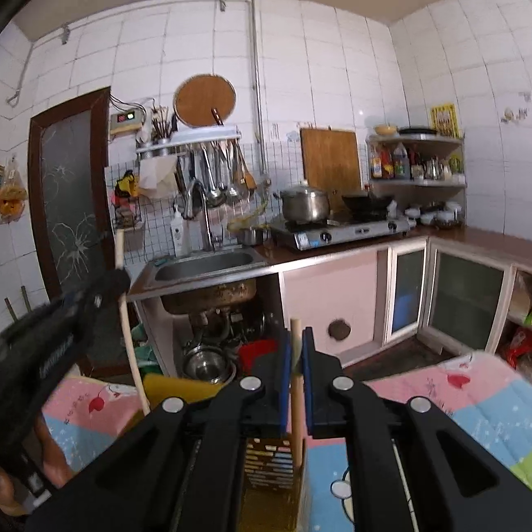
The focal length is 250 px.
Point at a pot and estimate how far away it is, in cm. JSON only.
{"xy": [306, 204], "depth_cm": 118.0}
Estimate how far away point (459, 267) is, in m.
1.159
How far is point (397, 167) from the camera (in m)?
1.625
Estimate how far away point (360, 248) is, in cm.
114.1
